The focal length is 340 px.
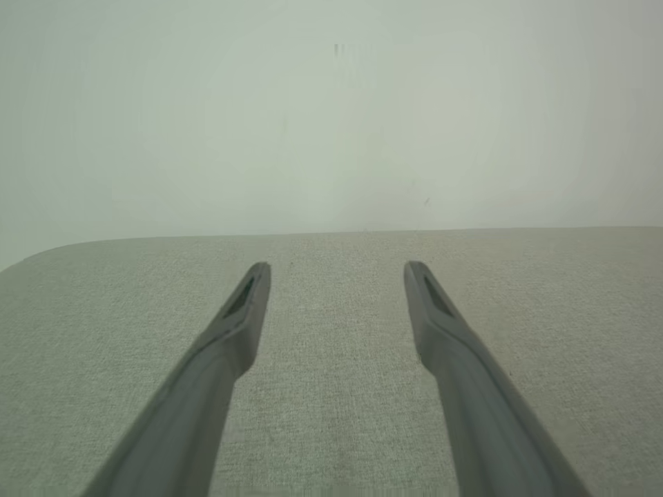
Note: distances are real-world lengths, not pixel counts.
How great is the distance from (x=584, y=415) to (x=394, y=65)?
47.1 cm

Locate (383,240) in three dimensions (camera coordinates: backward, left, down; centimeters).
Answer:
(-43.0, -6.5, -1.0)

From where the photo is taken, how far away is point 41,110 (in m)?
0.486

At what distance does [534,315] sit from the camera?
295mm

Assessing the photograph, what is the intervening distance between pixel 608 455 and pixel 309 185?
0.477m

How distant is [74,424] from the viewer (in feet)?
0.671

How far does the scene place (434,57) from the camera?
0.485 meters

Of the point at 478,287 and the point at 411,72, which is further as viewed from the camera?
the point at 411,72

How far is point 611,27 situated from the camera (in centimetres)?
47.1

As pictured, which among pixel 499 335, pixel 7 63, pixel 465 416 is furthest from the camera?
pixel 7 63

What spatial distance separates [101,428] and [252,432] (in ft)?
0.304

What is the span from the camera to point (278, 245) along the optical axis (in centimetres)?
41.3

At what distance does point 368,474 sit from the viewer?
0.184 m

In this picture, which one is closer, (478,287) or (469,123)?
(478,287)

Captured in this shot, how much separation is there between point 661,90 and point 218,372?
30.02 inches

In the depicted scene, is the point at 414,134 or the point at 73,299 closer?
the point at 73,299

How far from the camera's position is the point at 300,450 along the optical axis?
194mm

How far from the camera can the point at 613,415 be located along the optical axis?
213mm

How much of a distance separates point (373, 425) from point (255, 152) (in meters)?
0.442

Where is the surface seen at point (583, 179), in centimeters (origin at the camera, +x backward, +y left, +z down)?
(-57.3, -43.5, -11.9)

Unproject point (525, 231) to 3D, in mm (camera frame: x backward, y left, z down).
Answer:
(-472, -271, -24)

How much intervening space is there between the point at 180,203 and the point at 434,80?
0.450 meters

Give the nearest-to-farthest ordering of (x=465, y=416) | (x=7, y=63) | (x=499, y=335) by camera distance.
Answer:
(x=465, y=416) → (x=499, y=335) → (x=7, y=63)
